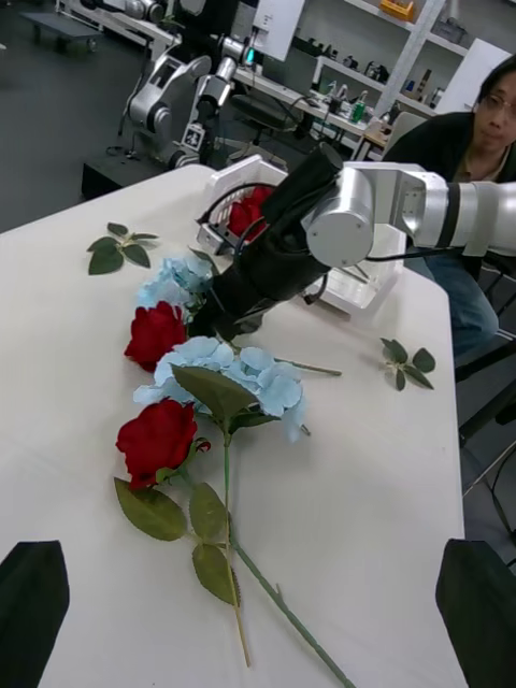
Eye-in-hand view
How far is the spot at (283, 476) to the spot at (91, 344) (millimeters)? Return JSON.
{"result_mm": 275}
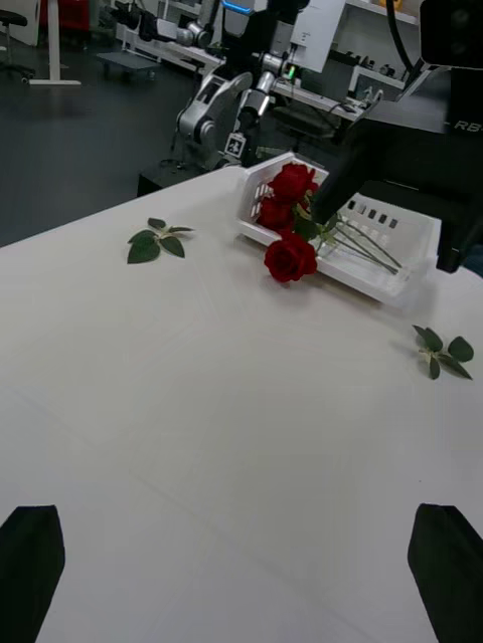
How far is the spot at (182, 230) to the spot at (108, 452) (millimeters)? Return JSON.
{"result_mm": 454}
